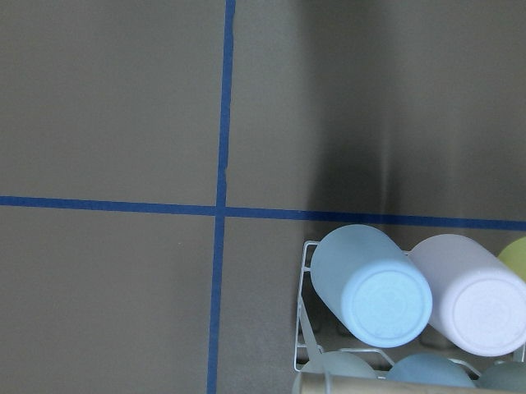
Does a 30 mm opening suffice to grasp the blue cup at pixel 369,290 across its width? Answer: no
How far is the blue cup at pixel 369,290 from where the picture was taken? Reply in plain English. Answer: Approximately 231 mm.
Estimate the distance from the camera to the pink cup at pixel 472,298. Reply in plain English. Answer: 233 mm.
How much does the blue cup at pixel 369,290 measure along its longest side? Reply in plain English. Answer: It's 96 mm long.
